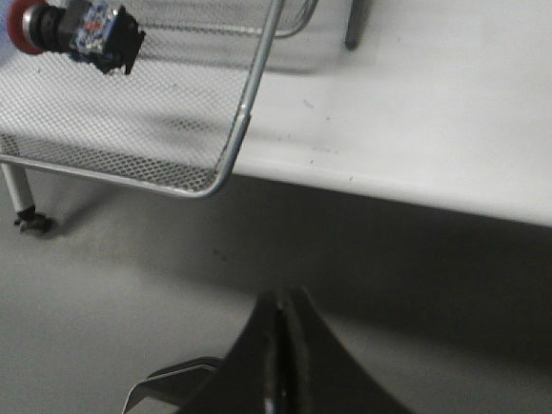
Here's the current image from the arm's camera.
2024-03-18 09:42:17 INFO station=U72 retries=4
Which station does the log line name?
U72

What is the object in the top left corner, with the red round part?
a small dark device with a red round end

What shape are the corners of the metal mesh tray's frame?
rounded

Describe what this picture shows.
A wire mesh tray with a metal frame sits at the edge of a white table, with a small dark and red object on it, above a grey floor.

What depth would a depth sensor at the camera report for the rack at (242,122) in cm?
23.1 cm

